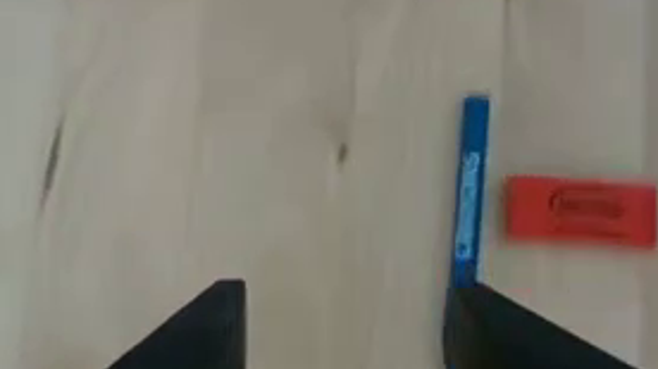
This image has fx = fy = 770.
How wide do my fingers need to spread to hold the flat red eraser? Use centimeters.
Somewhere near 2.1 centimeters.

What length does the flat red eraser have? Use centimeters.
Around 5.0 centimeters, longest side.

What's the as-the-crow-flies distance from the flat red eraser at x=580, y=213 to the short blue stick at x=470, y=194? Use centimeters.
3.4 centimeters

